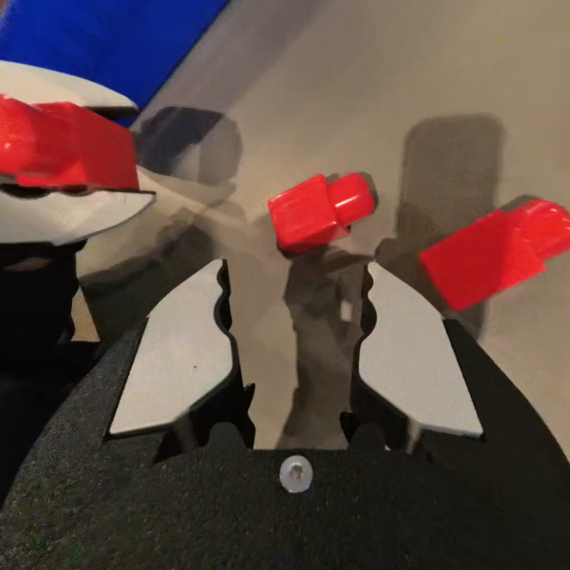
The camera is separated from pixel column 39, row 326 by 0.271 m.
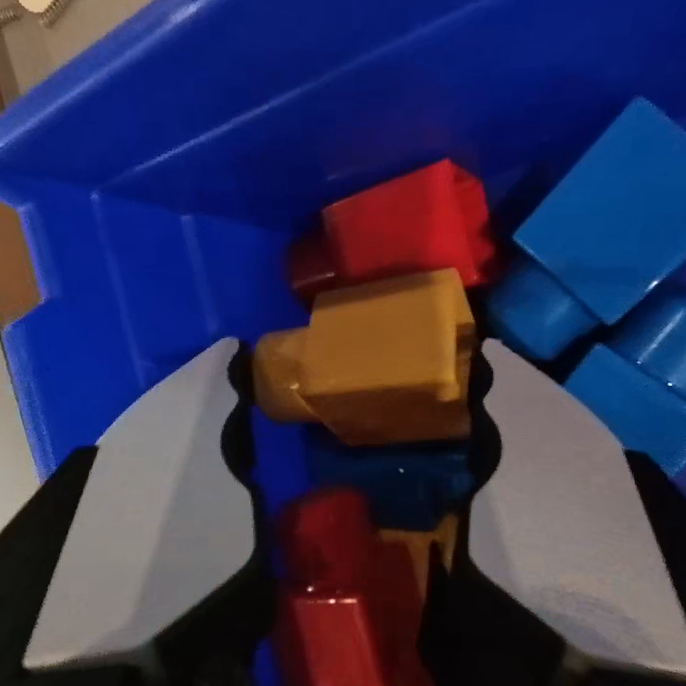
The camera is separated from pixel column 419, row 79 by 0.103 m.
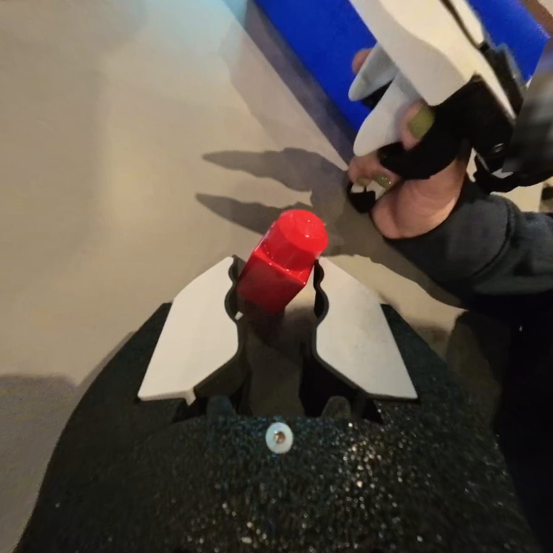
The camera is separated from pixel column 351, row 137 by 0.253 m.
